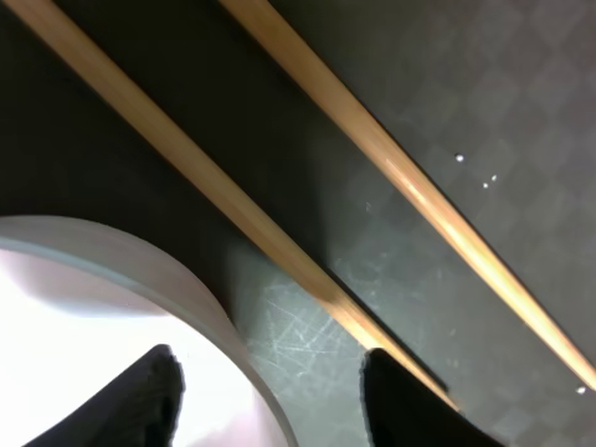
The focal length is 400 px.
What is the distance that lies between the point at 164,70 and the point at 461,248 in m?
0.094

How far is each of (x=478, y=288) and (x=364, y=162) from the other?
5.6cm

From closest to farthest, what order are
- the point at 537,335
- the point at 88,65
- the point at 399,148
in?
the point at 88,65, the point at 399,148, the point at 537,335

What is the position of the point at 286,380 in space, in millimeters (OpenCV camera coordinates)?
(-4, 49, 126)

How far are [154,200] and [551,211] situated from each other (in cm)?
11.4

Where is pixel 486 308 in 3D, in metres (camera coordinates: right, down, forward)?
(0.059, 0.027, 0.131)

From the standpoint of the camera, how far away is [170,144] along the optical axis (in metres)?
0.095

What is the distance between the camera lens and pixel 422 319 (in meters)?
0.128

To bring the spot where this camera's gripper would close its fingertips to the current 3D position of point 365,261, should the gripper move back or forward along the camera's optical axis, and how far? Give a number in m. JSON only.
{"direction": "forward", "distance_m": 0.023}

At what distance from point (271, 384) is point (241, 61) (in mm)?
94

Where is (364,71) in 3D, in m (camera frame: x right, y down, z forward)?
(0.016, -0.038, 0.101)

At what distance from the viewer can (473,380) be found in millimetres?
140

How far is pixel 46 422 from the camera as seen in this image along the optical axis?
10.8cm

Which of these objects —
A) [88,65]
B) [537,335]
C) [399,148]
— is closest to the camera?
[88,65]

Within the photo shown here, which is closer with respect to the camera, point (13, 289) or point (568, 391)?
point (13, 289)

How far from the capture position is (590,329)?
0.142 metres

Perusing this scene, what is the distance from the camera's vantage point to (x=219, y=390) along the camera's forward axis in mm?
115

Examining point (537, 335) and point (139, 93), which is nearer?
point (139, 93)

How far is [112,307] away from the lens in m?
0.098

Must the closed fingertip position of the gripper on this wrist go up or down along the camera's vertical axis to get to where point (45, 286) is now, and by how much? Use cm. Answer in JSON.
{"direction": "up", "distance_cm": 1.9}

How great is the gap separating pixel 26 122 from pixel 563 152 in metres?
0.141

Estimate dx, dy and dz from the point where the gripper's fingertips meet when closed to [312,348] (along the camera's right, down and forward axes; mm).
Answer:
(12, 4, 29)

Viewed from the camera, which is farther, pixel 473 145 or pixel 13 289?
pixel 473 145

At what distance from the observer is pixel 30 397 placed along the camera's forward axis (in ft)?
0.340

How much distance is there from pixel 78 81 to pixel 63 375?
76 millimetres

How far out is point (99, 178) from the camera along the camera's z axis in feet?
0.315

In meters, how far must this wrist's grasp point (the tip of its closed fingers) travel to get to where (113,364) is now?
0.043
